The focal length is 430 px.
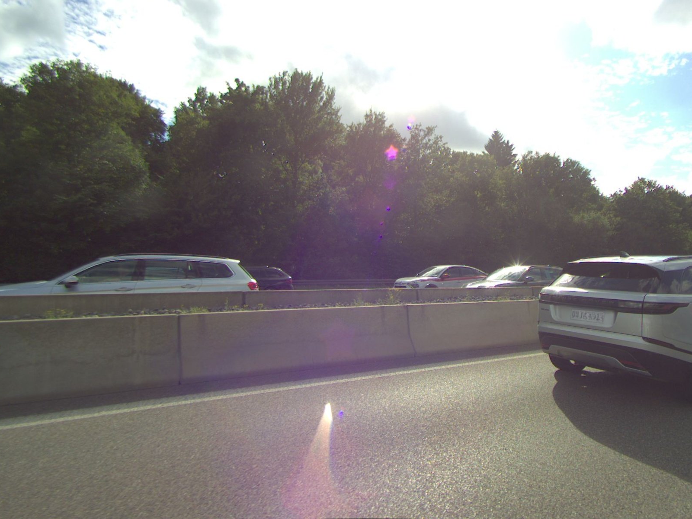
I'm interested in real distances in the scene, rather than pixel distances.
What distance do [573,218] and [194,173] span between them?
152 ft

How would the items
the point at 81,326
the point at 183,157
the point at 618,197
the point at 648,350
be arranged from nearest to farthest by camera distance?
the point at 648,350, the point at 81,326, the point at 183,157, the point at 618,197

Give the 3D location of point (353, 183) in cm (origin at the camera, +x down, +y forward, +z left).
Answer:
(-694, 4077, -78)

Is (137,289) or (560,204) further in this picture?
(560,204)

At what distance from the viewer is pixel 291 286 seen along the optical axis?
746 cm

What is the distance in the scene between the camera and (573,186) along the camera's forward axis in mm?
51949

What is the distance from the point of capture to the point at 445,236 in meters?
44.7

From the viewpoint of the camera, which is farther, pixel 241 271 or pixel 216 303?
pixel 241 271

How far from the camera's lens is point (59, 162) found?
29829 millimetres

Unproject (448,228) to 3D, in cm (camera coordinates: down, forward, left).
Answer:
(-307, 4319, -1057)

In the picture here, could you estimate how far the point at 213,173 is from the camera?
1323 inches

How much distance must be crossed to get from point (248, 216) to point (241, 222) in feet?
2.29

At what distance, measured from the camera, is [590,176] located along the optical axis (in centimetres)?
5045

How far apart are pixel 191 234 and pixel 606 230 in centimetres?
5068

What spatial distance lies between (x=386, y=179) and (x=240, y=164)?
44.6 feet

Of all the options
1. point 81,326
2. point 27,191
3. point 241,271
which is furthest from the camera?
point 27,191

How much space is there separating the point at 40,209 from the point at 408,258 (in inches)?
1143

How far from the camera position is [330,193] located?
47193 millimetres

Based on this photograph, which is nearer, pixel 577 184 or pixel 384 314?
pixel 384 314

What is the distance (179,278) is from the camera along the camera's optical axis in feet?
25.1

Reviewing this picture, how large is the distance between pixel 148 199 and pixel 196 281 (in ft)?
90.1

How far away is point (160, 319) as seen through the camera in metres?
5.42

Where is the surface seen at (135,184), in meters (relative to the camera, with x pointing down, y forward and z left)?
(-5.47, 33.44, 15.92)
